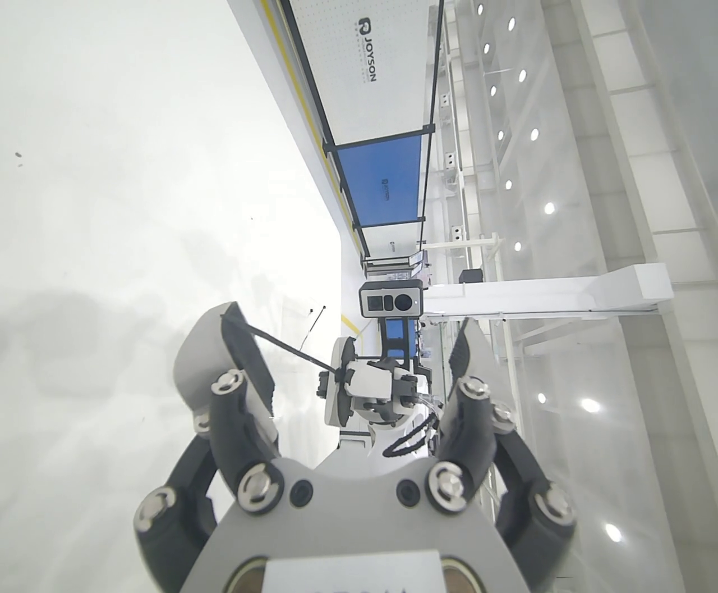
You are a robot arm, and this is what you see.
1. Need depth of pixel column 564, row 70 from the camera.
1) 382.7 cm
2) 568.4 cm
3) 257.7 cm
1) 382.7 cm
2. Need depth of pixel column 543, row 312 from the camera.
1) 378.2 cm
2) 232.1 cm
1) 378.2 cm
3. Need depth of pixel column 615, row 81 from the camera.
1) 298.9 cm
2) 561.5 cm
1) 298.9 cm
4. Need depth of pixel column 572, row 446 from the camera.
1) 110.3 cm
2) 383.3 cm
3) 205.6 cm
2) 383.3 cm
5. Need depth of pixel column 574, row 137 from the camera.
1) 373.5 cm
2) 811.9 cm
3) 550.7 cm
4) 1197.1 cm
1) 373.5 cm
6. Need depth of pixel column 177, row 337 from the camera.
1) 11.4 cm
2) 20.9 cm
2) 20.9 cm
